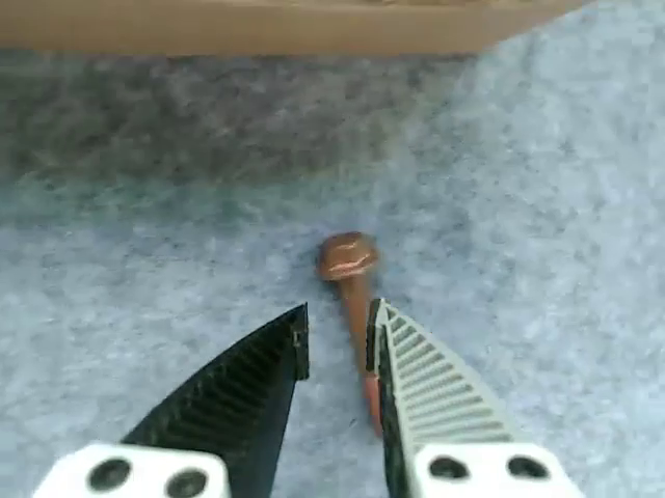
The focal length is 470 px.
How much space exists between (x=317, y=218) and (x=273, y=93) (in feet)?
0.122

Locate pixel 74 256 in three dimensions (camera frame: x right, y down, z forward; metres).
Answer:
(-0.068, 0.004, 0.129)

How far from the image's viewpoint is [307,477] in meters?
0.163

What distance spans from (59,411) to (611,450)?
205mm

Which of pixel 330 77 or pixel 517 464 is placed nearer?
pixel 517 464

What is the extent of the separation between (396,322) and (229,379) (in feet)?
0.148

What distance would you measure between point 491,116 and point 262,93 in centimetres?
7.0

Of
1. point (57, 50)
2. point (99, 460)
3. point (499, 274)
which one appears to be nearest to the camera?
point (99, 460)

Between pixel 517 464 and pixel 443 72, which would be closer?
pixel 517 464

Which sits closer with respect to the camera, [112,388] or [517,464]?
[517,464]

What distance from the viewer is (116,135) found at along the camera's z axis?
0.406ft

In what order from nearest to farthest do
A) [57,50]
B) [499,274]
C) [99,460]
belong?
[99,460] < [57,50] < [499,274]

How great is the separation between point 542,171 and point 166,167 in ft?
0.381

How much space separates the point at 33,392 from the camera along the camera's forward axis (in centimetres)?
13.6

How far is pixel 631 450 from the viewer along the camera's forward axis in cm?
19.5

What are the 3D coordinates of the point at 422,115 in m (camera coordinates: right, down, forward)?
(0.029, -0.038, 0.140)

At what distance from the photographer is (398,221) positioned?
0.146 meters

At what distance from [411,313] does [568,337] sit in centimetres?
6.4

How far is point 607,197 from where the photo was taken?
16.2 cm

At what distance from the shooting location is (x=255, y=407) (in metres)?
0.092

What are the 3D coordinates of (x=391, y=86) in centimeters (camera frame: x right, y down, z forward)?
(1.9, -4.5, 13.6)

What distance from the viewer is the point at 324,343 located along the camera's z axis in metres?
0.152

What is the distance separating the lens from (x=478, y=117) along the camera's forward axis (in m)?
0.144
